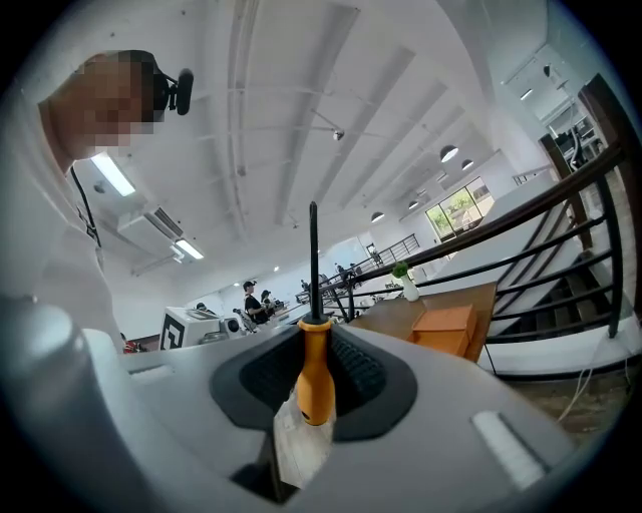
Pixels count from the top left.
**how far the orange container seen at column 443, row 326 from the point at column 292, row 154
Answer in a sentence.**
The orange container seen at column 443, row 326 and the point at column 292, row 154 sit about 3.73 m from each other.

**Give the 3D distance separating the point at column 380, row 185 and the point at column 272, row 277. Answer in a sentence.**
Taking depth into account, the point at column 380, row 185 and the point at column 272, row 277 are 5.95 m apart.

**Which is closer to the camera if you compare the point at column 380, row 185 and the orange container seen at column 443, row 326? Answer in a sentence.**
Between the point at column 380, row 185 and the orange container seen at column 443, row 326, the one more in the foreground is the orange container seen at column 443, row 326.

**For this image, determine the depth of the point at column 207, row 284. Answer in a sentence.**
Seen from the camera, the point at column 207, row 284 lies at a depth of 4.48 m.

